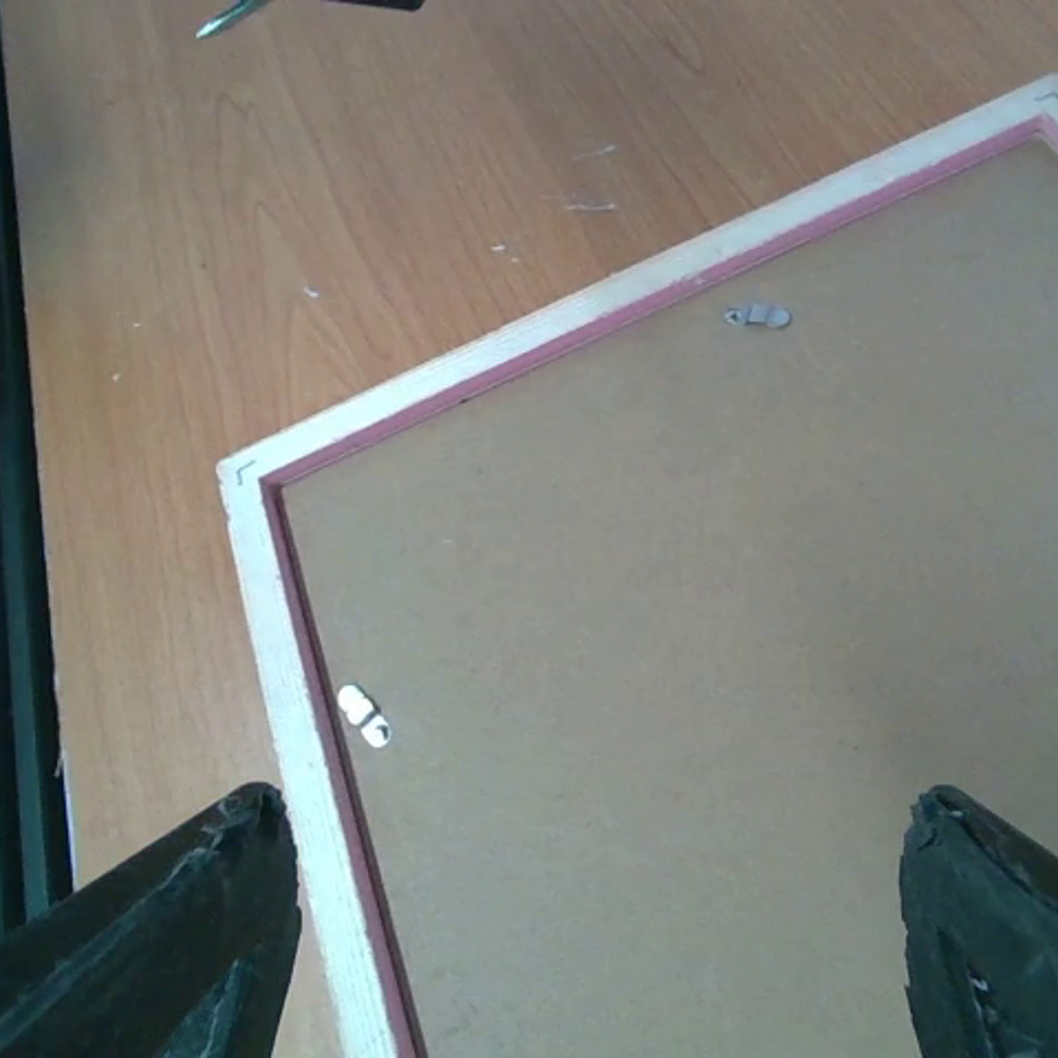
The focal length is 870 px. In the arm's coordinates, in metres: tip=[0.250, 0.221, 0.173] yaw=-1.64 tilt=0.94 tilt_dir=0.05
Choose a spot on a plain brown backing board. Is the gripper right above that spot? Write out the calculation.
Plain brown backing board: at (679, 605)
Going straight down, the gripper lands at: (696, 888)
Error right in the picture ≈ -0.001 m
Error up in the picture ≈ 0.081 m
Picture right, in the arm's axes = (cos(yaw), sin(yaw)) = (cos(-1.64), sin(-1.64)) = (-0.069, -0.998)
Picture up, in the arm's axes = (-sin(yaw), cos(yaw)) = (0.998, -0.069)
Move = error right * picture right + error up * picture up = -0.001 * (-0.069, -0.998) + 0.081 * (0.998, -0.069) = (0.081, -0.005) m
Target = tip + move = (0.250, 0.221) + (0.081, -0.005) = (0.331, 0.216) m
Distance to move = sqrt(0.081^2 + (-0.005)^2) = 0.081 m
Lined up (within 0.02 m)? 0.081 >= 0.02, so no
